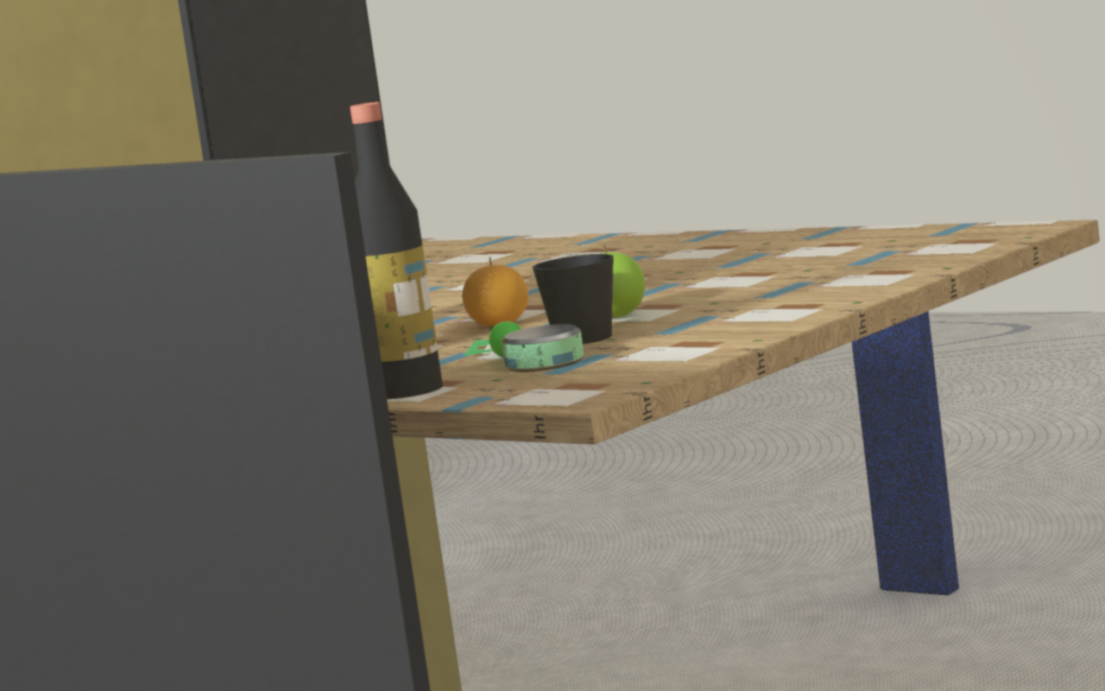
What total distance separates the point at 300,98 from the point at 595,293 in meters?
0.438

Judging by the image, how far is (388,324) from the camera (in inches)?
101.08

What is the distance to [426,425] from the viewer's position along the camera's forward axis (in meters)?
2.508

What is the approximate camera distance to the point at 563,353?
2625 mm

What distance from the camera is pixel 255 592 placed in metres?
2.271

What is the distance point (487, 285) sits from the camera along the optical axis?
291.2 centimetres

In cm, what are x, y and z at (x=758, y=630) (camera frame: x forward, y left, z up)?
(467.4, -38.4, -53.2)

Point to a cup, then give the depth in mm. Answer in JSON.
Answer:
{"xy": [578, 293], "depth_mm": 2731}

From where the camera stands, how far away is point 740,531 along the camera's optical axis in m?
5.407

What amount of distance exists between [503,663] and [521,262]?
55.71 inches

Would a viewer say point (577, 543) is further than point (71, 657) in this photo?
Yes

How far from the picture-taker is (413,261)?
101.13 inches

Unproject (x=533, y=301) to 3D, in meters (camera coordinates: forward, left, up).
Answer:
(3.104, 0.023, 0.055)

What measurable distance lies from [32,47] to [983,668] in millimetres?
1946

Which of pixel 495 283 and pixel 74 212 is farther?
pixel 495 283

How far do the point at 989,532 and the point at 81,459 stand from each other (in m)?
3.065

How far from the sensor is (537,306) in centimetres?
306.0

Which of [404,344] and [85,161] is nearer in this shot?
[404,344]
